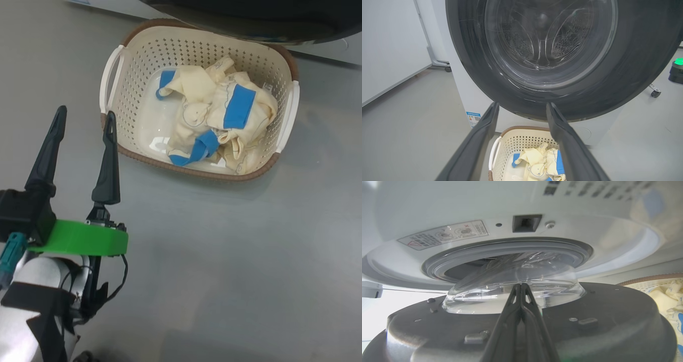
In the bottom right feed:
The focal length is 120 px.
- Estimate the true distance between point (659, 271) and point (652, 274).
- Point (659, 271) and point (652, 274) are 1.5 cm apart.
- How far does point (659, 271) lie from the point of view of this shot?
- Relative to the camera, point (659, 271) sits at a depth of 28.7 cm.
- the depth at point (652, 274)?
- Point (652, 274) is at a depth of 29.8 cm.
